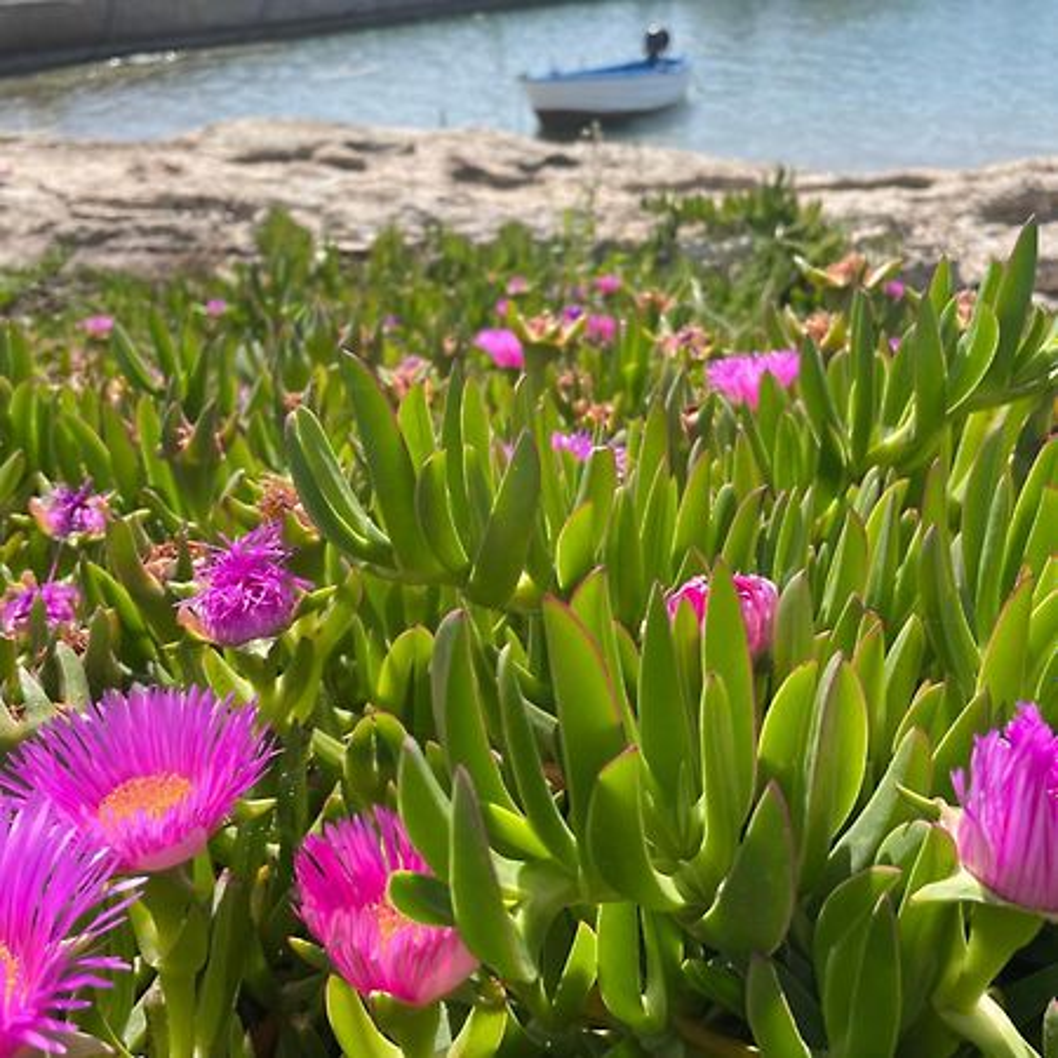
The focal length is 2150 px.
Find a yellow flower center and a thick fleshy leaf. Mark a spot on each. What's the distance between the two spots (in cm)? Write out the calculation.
Yellow flower center: at (144, 798), depth ~ 64.5 cm
Thick fleshy leaf: at (581, 706), depth ~ 59.8 cm
Difference across the image ~ 13.4 cm
Depth difference = 64.5 - 59.8 = 4.7 cm
Straight-line distance = sqrt(difference across the image**2 + depth difference**2) = sqrt(13.4**2 + 4.7**2) = 14.2 cm
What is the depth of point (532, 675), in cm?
78.2
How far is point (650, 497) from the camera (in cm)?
80.7
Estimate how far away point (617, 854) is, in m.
0.599
